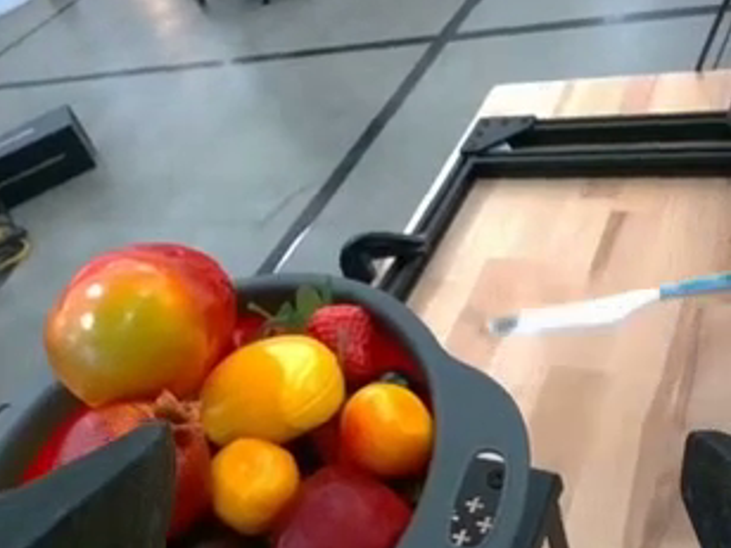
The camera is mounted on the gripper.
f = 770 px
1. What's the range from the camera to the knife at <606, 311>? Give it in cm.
Approx. 56.6 cm
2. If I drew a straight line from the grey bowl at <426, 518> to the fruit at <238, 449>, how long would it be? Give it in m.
Approx. 0.067 m
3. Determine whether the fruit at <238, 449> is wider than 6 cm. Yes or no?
No
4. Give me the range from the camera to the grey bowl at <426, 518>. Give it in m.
Approx. 0.225 m
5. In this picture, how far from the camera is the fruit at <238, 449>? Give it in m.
Approx. 0.253 m
